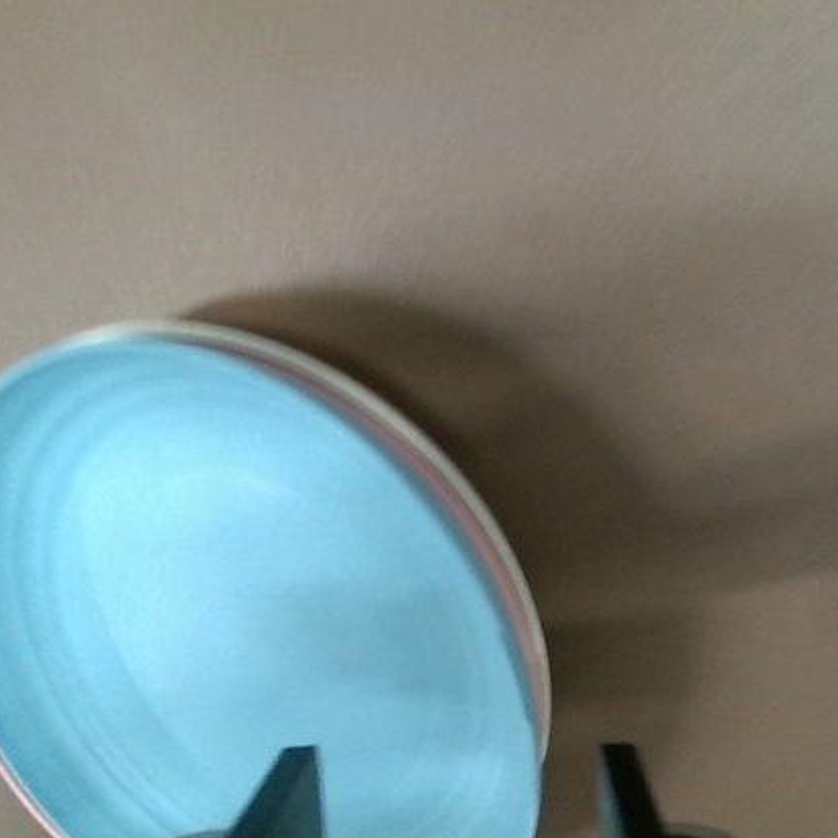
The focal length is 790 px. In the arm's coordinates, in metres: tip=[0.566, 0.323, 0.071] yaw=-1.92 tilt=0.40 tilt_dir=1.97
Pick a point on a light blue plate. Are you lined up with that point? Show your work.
Light blue plate: at (224, 632)
Spot straight below the gripper: (520, 654)
Gap right in the picture ≈ -0.096 m
Gap up in the picture ≈ -0.012 m, ignoring height (the point only appears above the landing spot because of the viewpoint)
Picture right, in the arm's axes = (cos(yaw), sin(yaw)) = (cos(-1.92), sin(-1.92)) = (-0.342, -0.940)
Picture up, in the arm's axes = (-sin(yaw), cos(yaw)) = (0.940, -0.342)
Move = gap right × picture right + gap up × picture up = -0.096 × (-0.342, -0.940) + (-0.012) × (0.940, -0.342) = (0.022, 0.094) m
New position = tip + move = (0.566, 0.323) + (0.022, 0.094) = (0.588, 0.417) m
Distance to move = √(0.022² + 0.094²) = 0.097 m
Lined up (within 0.02 m)? 0.097 ≥ 0.02, so no
